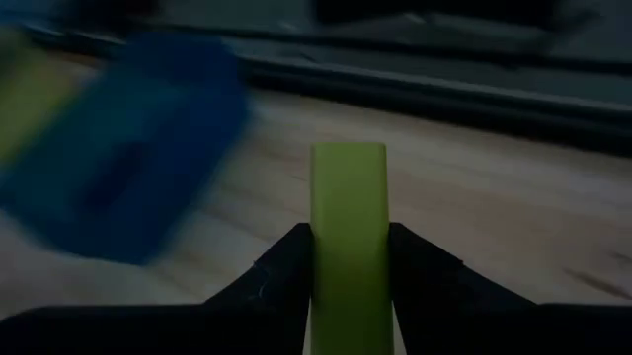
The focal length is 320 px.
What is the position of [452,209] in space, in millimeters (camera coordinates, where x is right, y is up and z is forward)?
(84, -20, 201)

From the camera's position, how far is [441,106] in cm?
23.3

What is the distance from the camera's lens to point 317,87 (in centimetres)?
27.9

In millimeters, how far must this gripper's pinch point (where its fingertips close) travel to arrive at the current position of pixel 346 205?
18

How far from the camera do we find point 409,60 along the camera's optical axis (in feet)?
4.802

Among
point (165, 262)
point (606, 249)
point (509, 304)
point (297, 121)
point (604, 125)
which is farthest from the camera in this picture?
point (297, 121)

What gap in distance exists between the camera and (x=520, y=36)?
4.450ft

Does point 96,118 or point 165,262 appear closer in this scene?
point 165,262

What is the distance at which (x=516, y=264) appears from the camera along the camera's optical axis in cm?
17.6

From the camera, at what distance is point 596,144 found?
194 millimetres

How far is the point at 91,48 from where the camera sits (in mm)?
421

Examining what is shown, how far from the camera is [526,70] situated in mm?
1267

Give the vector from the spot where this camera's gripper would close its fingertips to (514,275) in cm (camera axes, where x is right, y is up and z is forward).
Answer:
(9.6, -3.5, 6.4)

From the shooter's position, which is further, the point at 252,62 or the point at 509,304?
the point at 252,62

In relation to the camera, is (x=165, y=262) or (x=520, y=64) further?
(x=520, y=64)

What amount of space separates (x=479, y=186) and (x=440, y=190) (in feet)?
0.077

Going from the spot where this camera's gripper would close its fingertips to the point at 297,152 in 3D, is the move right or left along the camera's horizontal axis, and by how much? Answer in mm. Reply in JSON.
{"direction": "left", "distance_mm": 27}

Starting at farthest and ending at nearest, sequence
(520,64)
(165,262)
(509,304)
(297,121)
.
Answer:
1. (520,64)
2. (297,121)
3. (165,262)
4. (509,304)

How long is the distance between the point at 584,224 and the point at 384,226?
0.504 feet

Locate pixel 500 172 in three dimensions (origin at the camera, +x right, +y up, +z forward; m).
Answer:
(0.117, 0.004, 0.205)

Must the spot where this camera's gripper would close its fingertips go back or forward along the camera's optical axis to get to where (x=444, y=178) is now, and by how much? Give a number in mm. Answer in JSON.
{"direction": "forward", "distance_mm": 104}

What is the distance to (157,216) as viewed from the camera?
0.226m

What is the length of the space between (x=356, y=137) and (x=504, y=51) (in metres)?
1.415

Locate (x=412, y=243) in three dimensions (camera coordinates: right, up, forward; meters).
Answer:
(0.025, -0.017, 0.086)

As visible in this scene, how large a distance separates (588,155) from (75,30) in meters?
0.585

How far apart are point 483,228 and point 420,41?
1529mm

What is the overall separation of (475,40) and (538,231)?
1.502m
